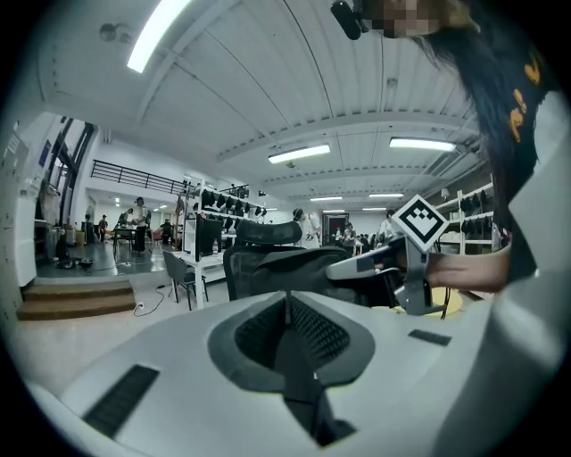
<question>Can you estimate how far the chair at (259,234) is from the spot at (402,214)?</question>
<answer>Around 67 cm, point to point.</answer>
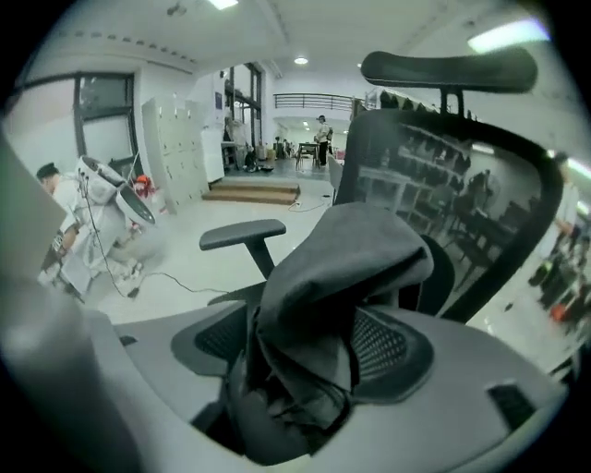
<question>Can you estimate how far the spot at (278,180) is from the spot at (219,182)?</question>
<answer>Around 127 cm, point to point.</answer>
